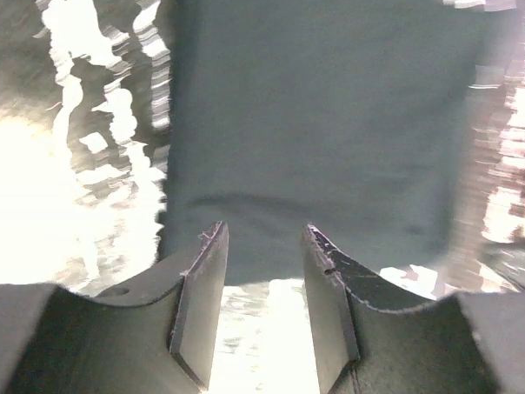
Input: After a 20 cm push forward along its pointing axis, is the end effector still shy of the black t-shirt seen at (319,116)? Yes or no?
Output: No.
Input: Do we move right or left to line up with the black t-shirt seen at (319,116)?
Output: From what I can see, right.
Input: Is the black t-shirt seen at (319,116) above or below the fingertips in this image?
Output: The black t-shirt seen at (319,116) appears above the fingertips in the image.
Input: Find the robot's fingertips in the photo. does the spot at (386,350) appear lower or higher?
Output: In the photo, the spot at (386,350) appears lower than the robot's fingertips.
